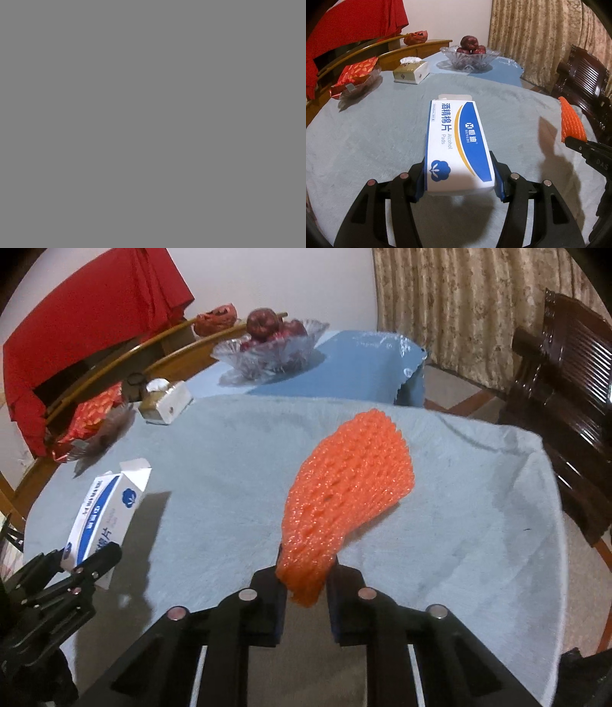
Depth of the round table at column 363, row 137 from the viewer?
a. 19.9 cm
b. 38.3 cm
a
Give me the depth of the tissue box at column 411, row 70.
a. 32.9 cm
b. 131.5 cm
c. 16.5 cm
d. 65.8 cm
a
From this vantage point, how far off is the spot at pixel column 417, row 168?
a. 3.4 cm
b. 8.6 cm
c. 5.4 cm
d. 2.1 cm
b
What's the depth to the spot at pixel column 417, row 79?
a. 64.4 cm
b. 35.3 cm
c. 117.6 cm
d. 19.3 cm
b
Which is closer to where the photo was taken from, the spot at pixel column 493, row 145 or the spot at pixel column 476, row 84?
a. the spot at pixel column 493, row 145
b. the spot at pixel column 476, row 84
a
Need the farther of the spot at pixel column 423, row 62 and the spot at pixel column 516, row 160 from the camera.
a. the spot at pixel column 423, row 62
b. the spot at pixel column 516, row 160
a
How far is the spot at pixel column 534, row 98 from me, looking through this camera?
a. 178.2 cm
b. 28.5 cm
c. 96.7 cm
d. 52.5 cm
b
